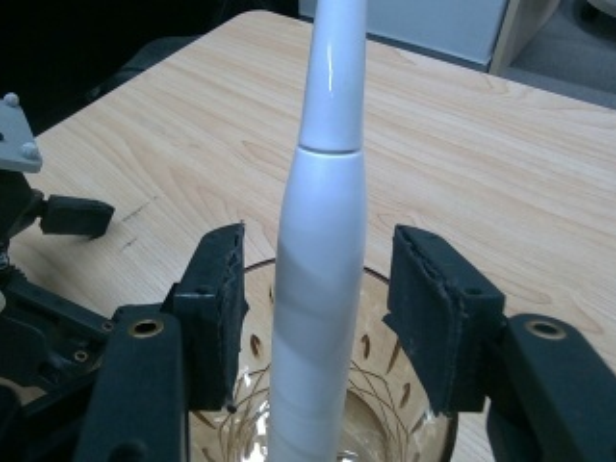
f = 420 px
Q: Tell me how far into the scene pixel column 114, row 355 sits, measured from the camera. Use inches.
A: It's 2.3 in away.
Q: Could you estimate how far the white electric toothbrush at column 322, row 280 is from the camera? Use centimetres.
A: 9.0 cm, roughly.
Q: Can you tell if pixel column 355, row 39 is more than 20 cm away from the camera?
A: No.
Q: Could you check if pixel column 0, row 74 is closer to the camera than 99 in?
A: Yes.
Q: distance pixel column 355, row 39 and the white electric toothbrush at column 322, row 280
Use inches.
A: That's roughly 1.9 in.
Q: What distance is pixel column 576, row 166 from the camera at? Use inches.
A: 11.4 in.
